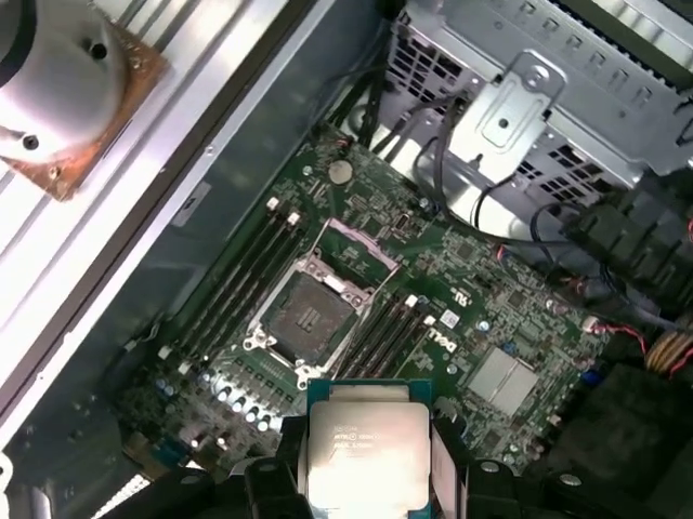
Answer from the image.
spatial distance the copper-coloured plate @ (142, 67) to the cpu @ (363, 443) (m): 0.372
the surface at (456, 96) z-depth (m): 0.301
distance from the surface at (434, 43) to the open motherboard socket @ (304, 314) (m): 0.221
camera-to-open motherboard socket @ (304, 314) distance (m): 0.355
